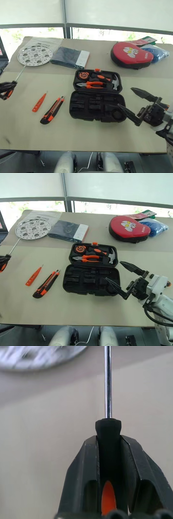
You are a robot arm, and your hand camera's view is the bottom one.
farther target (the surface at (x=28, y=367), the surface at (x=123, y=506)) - the surface at (x=28, y=367)
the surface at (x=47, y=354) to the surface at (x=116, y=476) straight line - 23.6 centimetres
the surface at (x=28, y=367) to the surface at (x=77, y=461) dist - 21.0 centimetres
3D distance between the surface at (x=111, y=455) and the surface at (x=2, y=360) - 25.1 centimetres
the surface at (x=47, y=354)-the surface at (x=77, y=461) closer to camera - the surface at (x=77, y=461)
